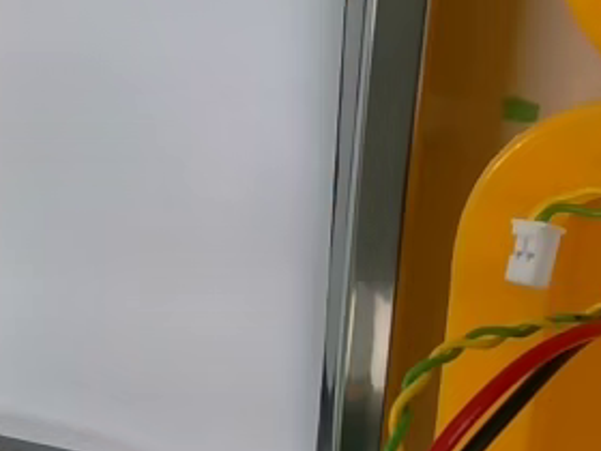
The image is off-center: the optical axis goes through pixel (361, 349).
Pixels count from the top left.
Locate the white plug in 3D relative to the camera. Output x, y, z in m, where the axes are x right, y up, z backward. [0.027, 0.015, -0.133]
